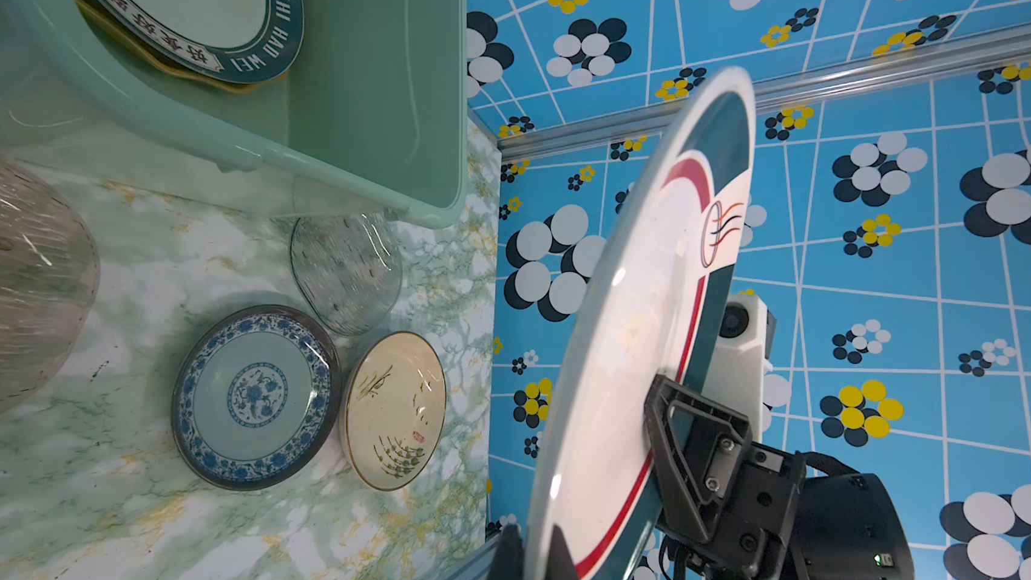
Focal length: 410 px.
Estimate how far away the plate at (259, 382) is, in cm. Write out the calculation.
True size ≈ 14.5 cm
Edges: (181, 371), (332, 424)
Size in the image = √((332 − 181)² + (424 − 371)²) = 160 px
Distance = focal length × true size ÷ size in the image = 410 × 14.5 ÷ 160 = 37.2 cm
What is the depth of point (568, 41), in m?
0.619
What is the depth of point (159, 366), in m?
0.305
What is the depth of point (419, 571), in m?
0.572
